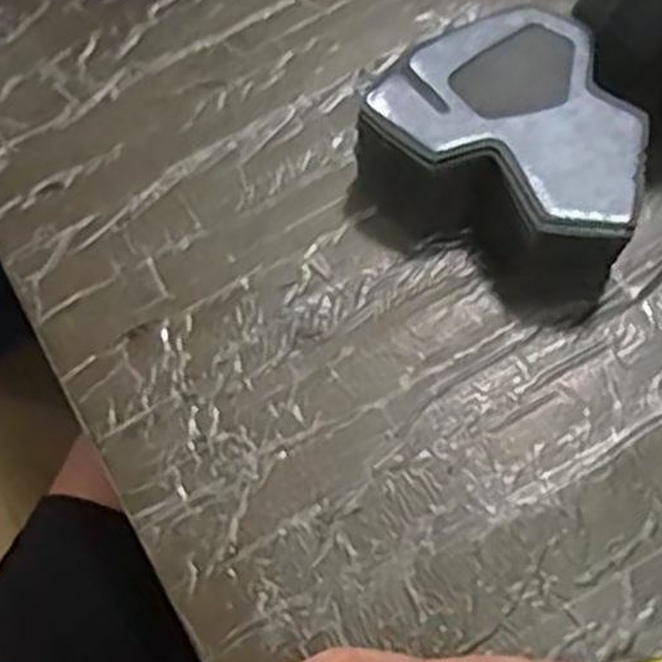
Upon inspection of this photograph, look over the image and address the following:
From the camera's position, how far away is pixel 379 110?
16.19 inches

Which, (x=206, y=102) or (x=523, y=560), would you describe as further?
(x=206, y=102)

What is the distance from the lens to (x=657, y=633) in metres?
0.394

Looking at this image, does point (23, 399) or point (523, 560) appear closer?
point (523, 560)

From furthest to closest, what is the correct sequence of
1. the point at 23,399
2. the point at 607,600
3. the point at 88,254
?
the point at 23,399 > the point at 88,254 > the point at 607,600

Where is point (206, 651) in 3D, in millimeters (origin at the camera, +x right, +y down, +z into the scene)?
(-53, 137, 401)

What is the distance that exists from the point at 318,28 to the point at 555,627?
0.319 metres

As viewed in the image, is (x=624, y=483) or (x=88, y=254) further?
(x=88, y=254)

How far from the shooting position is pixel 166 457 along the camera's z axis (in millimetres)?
428

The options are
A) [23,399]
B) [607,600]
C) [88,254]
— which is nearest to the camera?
[607,600]

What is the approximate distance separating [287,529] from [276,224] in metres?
0.148

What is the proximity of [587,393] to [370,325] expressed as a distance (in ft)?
0.347

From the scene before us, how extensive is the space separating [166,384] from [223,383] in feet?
0.087

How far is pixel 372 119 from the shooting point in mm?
413

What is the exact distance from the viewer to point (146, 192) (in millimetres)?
470

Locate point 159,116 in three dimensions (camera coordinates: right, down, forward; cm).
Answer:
(-8.7, -10.8, 48.2)

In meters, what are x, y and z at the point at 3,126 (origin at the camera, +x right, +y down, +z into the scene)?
(-0.165, -0.103, 0.484)

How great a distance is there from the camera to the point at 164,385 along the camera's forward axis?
0.439 metres

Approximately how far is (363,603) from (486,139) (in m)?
0.207

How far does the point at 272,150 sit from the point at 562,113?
14.6 centimetres

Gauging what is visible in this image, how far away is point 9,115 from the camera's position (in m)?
0.487

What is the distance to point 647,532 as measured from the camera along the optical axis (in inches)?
16.00

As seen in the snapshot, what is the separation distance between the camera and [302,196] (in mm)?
468
